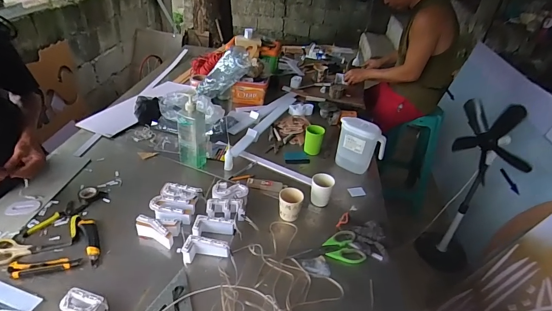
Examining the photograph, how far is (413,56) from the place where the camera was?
1.888 meters

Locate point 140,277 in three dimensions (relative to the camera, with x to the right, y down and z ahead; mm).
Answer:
(-343, 308, 836)

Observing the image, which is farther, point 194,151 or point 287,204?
point 194,151

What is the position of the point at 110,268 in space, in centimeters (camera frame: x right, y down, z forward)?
(-42.5, 29.0, 85.2)

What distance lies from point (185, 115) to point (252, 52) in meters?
0.860

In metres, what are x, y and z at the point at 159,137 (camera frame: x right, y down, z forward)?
(-0.480, -0.073, 1.371)

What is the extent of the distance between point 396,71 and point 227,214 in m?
1.508

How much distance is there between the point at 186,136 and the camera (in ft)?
3.875

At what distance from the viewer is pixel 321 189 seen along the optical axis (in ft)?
3.579

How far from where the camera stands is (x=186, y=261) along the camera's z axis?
0.881 m

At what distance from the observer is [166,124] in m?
1.427

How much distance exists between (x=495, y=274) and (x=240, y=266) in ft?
4.101

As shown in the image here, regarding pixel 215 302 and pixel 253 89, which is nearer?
pixel 215 302

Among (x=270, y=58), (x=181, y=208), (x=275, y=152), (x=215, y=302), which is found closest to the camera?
(x=215, y=302)

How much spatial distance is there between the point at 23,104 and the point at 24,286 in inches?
25.00

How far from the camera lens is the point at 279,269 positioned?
0.881 metres

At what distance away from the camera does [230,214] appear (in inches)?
39.15

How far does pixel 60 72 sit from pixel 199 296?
2054 millimetres

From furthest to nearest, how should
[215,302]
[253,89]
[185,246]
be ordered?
[253,89], [185,246], [215,302]

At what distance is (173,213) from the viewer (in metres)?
0.967

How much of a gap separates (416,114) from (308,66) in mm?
796

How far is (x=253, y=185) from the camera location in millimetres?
1170

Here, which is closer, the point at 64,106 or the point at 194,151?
the point at 194,151
